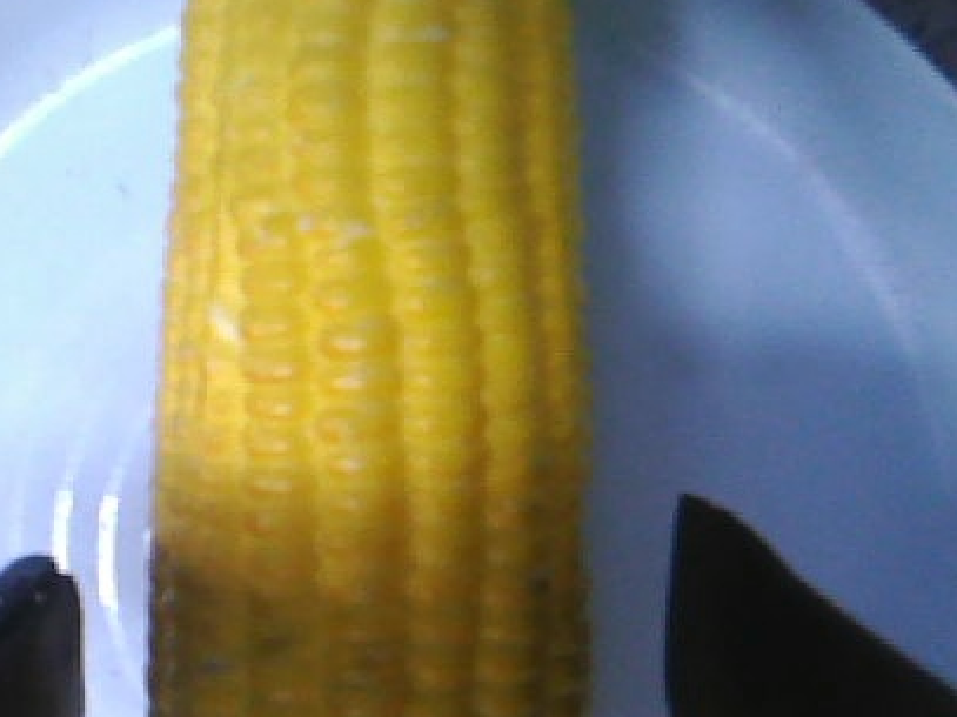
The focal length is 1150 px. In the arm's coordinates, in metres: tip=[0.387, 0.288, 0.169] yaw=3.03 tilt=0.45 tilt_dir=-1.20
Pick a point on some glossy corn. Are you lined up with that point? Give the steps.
Glossy corn: at (370, 661)
Where the gripper would land: (389, 633)
Offset right in the picture ≈ 0.000 m
Offset up in the picture ≈ 0.000 m
Picture right, in the arm's axes = (cos(yaw), sin(yaw)) = (cos(3.03), sin(3.03)) = (-0.994, 0.111)
Picture up, in the arm's axes = (-sin(yaw), cos(yaw)) = (-0.111, -0.994)
Move = offset right * picture right + offset up * picture up = 0.000 * (-0.994, 0.111) + 0.000 * (-0.111, -0.994) = (0.000, 0.000) m
New position = tip + move = (0.387, 0.288) + (0.000, 0.000) = (0.387, 0.288) m
Length of the move = sqrt(0.000^2 + 0.000^2) = 0.000 m
Lined up (within 0.02 m)? 0.000 < 0.02, so yes
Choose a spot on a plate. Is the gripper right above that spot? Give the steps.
Plate: at (850, 337)
Where the gripper would land: (389, 633)
Offset right in the picture ≈ 0.050 m
Offset up in the picture ≈ 0.029 m
Picture right, in the arm's axes = (cos(yaw), sin(yaw)) = (cos(3.03), sin(3.03)) = (-0.994, 0.111)
Picture up, in the arm's axes = (-sin(yaw), cos(yaw)) = (-0.111, -0.994)
Move = offset right * picture right + offset up * picture up = 0.050 * (-0.994, 0.111) + 0.029 * (-0.111, -0.994) = (-0.053, -0.023) m
New position = tip + move = (0.387, 0.288) + (-0.053, -0.023) = (0.334, 0.265) m
Length of the move = sqrt((-0.053)^2 + (-0.023)^2) = 0.058 m
Lined up (within 0.02 m)? 0.058 >= 0.02, so no
